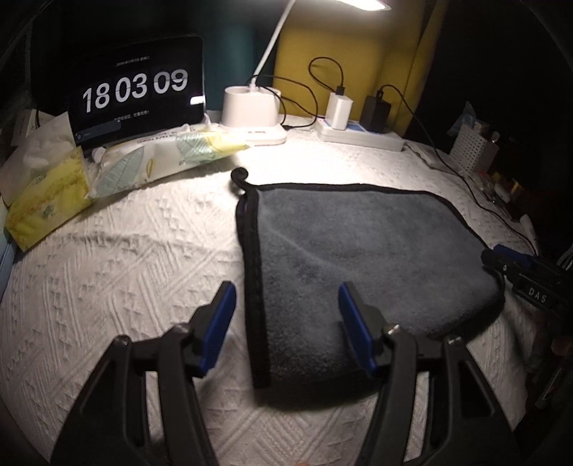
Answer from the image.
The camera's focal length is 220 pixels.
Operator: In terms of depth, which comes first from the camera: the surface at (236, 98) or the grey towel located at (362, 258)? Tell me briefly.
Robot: The grey towel located at (362, 258), I think.
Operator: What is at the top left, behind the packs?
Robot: It is a black screen showing the time in white digits.
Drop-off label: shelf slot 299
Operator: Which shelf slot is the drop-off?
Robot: The drop-off is shelf slot 299.
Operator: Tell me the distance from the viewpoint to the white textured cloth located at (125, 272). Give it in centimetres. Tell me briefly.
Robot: Maybe 14.0 cm.
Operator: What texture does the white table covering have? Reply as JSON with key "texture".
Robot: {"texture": "quilted"}
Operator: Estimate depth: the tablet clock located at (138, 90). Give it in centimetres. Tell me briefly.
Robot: 23.5 cm from the camera.
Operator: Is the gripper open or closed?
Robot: Open.
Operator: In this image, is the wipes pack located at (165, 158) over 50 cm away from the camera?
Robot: No.
